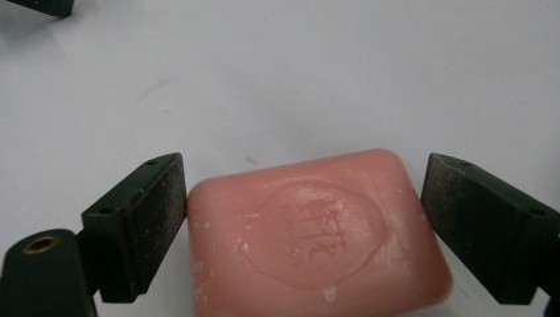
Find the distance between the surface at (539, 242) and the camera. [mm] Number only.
60
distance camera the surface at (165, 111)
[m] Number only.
0.148
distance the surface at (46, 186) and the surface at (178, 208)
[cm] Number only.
8.4
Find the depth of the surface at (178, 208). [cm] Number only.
8.8
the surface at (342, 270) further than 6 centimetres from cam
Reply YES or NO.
YES
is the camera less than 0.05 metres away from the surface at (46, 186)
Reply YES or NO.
NO
